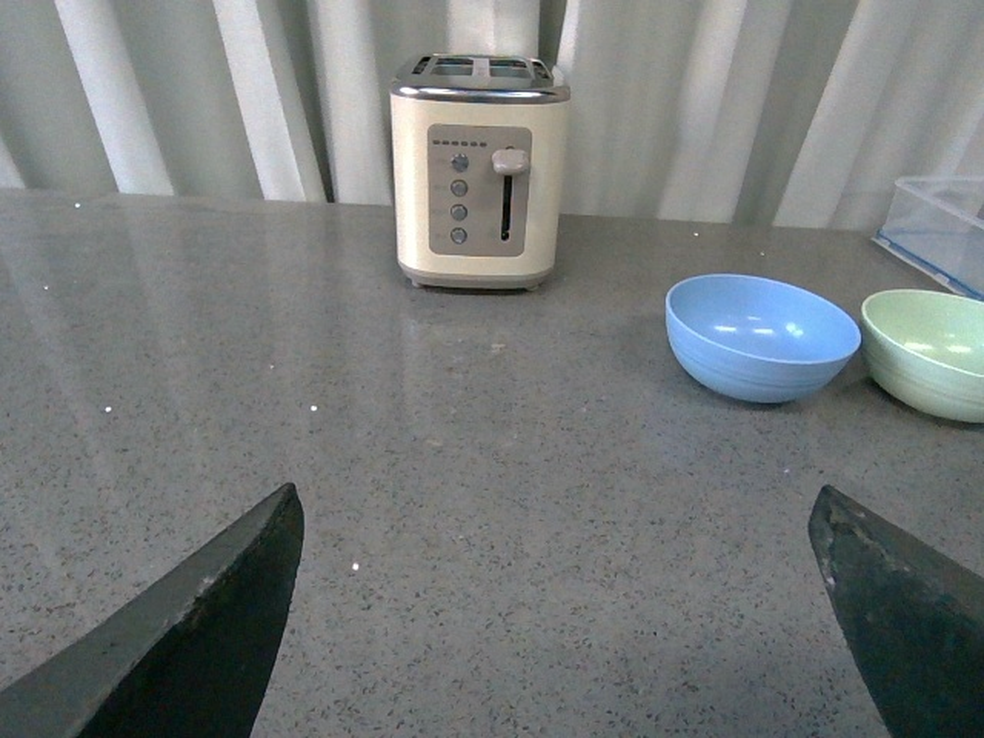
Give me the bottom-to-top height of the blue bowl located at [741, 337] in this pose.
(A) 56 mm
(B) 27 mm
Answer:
A
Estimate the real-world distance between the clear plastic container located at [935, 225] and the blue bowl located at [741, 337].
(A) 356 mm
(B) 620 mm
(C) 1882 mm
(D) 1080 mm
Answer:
A
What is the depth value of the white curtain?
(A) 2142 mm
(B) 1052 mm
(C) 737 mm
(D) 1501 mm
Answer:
C
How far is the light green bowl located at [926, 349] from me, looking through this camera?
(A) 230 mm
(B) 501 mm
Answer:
B
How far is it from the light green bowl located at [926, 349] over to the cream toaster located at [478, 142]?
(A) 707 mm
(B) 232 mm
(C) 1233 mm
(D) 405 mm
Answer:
D
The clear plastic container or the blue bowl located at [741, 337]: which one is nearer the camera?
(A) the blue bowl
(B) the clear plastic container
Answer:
A
